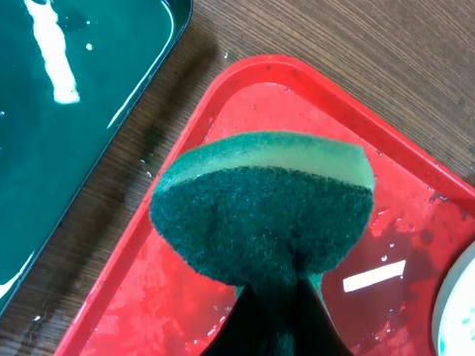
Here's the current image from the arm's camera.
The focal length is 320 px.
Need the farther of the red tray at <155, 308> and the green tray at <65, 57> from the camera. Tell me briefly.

It's the red tray.

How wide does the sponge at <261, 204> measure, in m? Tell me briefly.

About 0.048 m.

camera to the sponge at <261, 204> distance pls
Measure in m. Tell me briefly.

Roughly 0.075 m.

